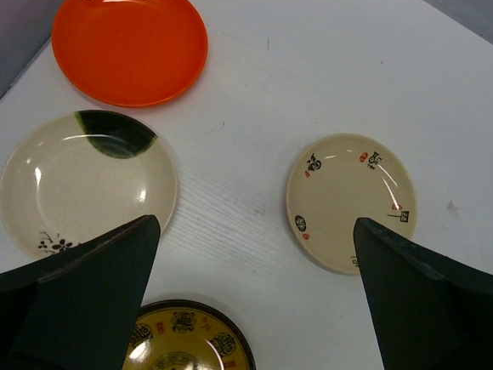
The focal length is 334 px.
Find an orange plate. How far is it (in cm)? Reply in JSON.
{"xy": [129, 39], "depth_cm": 34.9}
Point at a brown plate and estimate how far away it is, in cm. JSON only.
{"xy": [183, 349], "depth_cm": 29.9}
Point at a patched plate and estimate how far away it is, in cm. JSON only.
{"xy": [85, 180], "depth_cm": 31.3}
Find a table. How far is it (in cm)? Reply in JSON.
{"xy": [340, 69], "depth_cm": 40.3}
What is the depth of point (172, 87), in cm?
34.7
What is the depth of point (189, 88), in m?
0.36
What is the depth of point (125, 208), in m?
0.32
